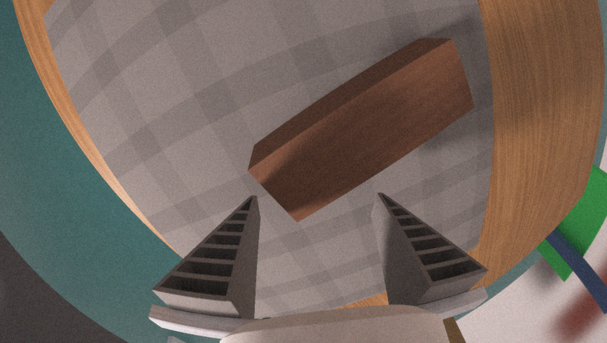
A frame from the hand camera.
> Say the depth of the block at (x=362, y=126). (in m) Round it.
0.09 m.
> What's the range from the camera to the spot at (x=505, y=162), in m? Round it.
0.15 m.
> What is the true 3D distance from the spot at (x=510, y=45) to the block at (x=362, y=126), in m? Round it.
0.15 m.
